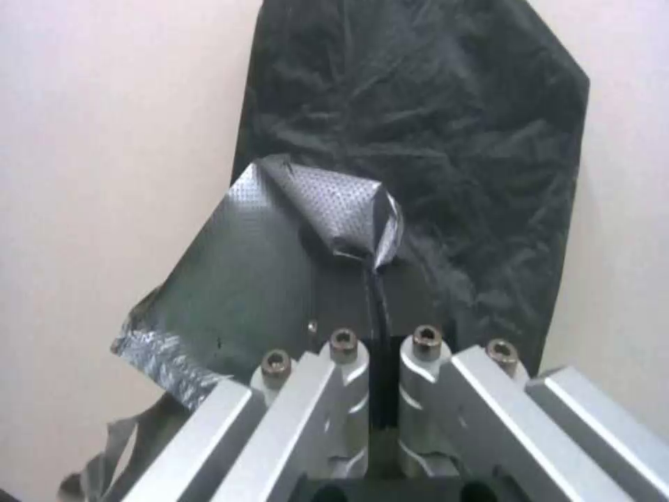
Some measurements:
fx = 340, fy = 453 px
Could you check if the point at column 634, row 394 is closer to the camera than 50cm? yes
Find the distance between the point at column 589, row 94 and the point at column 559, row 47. 3.9cm
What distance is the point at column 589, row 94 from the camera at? 27.2cm
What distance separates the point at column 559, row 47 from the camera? 26.9cm
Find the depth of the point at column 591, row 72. 27.1cm
